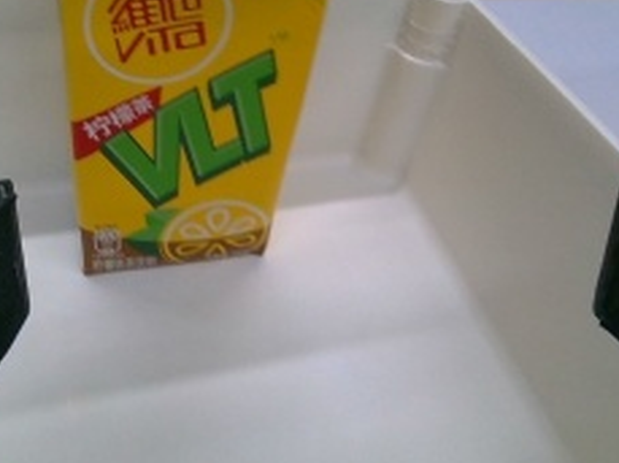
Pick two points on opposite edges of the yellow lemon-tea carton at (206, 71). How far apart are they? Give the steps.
Actual size ≈ 6.1 cm
Edges: (70, 85), (312, 61)
Size in pixels = sqrt((312 - 70)^2 + (85 - 61)^2) = 243 px
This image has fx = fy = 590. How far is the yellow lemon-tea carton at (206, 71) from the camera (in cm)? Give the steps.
Distance from the camera = focal length * actual size / size in pixels = 590 * 6.1 / 243 = 14.8 cm
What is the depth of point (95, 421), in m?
0.164
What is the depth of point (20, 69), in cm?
18.4
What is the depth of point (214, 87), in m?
0.153
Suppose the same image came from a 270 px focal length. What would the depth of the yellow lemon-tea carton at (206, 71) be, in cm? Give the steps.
Distance from the camera = focal length * actual size / size in pixels = 270 * 6.1 / 243 = 6.8 cm
